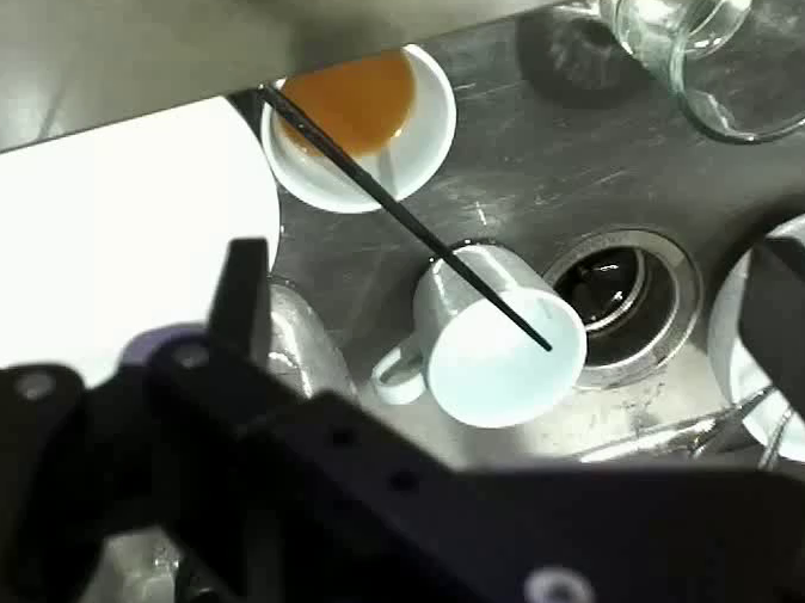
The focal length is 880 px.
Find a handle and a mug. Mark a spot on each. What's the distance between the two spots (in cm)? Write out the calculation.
Handle: at (398, 392), depth ≈ 51.2 cm
Mug: at (467, 360), depth ≈ 49.9 cm
Offset across the image ≈ 4.4 cm
Depth offset = 51.2 - 49.9 = 1.3 cm
Total distance = sqrt(offset across the image^2 + depth offset^2) = sqrt(4.4^2 + 1.3^2) = 4.6 cm
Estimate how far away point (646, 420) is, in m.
0.631
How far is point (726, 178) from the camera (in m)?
0.562
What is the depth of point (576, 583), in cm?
7.0
